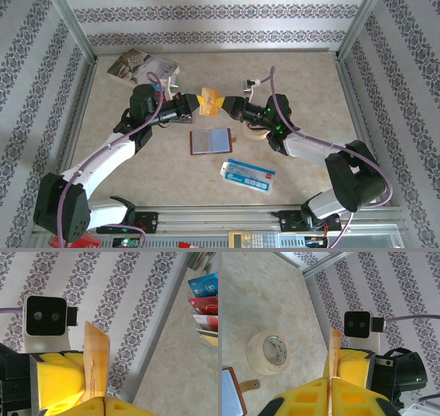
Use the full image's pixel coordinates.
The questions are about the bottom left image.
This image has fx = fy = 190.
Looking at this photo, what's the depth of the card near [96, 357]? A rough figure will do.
~10 cm.
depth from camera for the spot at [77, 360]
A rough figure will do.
~15 cm.
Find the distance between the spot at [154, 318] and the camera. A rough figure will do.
~74 cm.
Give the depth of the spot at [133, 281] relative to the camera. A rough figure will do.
~72 cm.
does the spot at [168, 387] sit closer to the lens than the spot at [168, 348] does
Yes.
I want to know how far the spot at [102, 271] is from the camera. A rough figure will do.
~70 cm.
